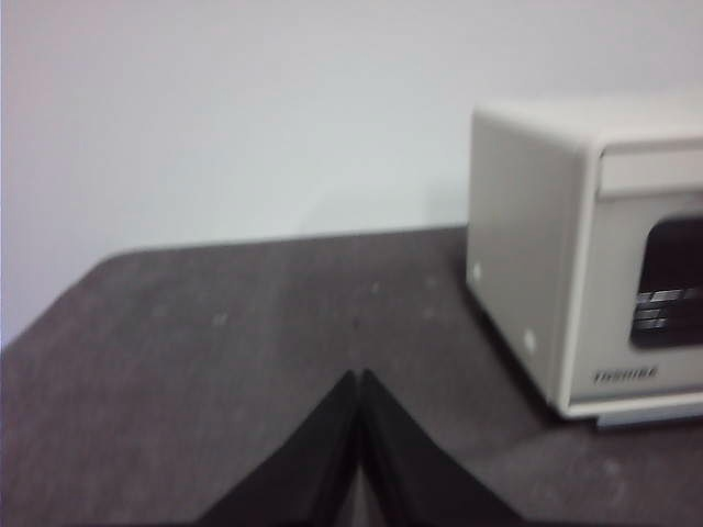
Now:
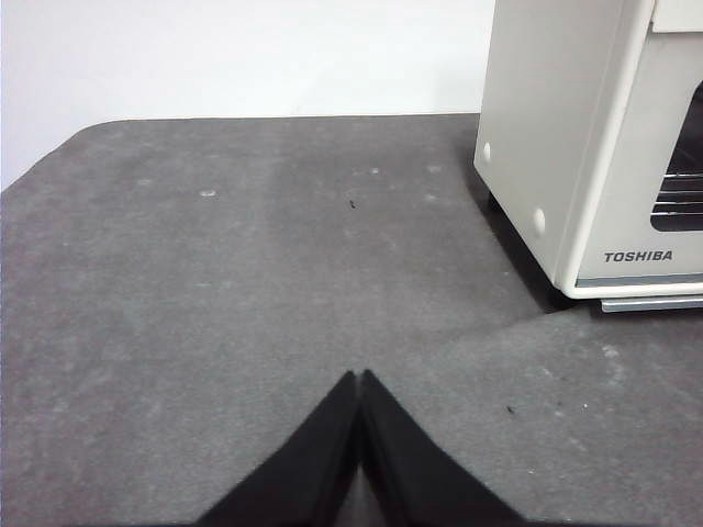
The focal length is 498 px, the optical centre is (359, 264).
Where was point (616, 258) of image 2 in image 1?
[604, 378]
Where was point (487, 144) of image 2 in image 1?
[476, 266]
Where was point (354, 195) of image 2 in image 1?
[356, 315]
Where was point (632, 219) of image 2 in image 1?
[612, 342]
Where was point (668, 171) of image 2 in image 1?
[638, 299]
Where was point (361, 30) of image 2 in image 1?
[356, 161]
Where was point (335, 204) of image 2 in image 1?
[339, 325]
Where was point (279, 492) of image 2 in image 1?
on the gripper
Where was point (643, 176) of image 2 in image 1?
[615, 305]
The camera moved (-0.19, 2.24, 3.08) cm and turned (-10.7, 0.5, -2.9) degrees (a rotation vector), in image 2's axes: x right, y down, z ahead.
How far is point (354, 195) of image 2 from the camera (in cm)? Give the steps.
In image 1: (356, 315)
Lens distortion: small
Without the rotation = (356, 315) rotated by (10.7, -0.5, 2.9) degrees = (351, 221)
Parallax in y = 221 - 195 = 26 px
Pixels from centre = 221 - 264 = -43 px
Depth = (focal length * move down - pixels from centre * move ahead) / parallax = (498 * 2.24 - (-43) * 3.08) / 26 = (1115.52 - (-132.44)) / 26 = 1247.96 / 26 = 48.0 cm
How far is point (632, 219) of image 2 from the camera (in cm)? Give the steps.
In image 1: (612, 342)
Lens distortion: small
Without the rotation = (612, 342) rotated by (10.7, -0.5, 2.9) degrees = (601, 261)
Parallax in y = 261 - 219 = 42 px
Pixels from centre = 261 - 264 = -3 px
Depth = (focal length * move down - pixels from centre * move ahead) / parallax = (498 * 2.24 - (-3) * 3.08) / 42 = (1115.52 - (-9.24)) / 42 = 1124.76 / 42 = 26.8 cm
